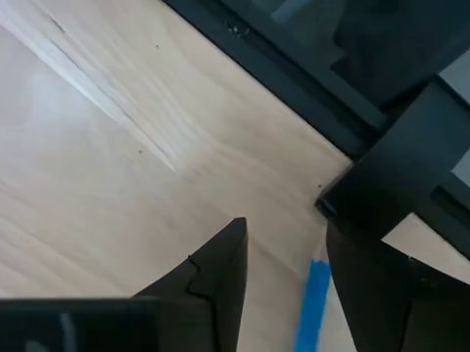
<question>On the horizontal interval spanning the centers of the blue pen at (315, 299) and the frame post at (405, 167), which end, right or left, is the blue pen at (315, 299) at?
1. left 2. right</question>
<answer>1</answer>
<question>In a horizontally flipped copy of this photo, which side would the blue pen at (315, 299) be on compared with the frame post at (405, 167), right or left?
1. right 2. left</question>
<answer>1</answer>
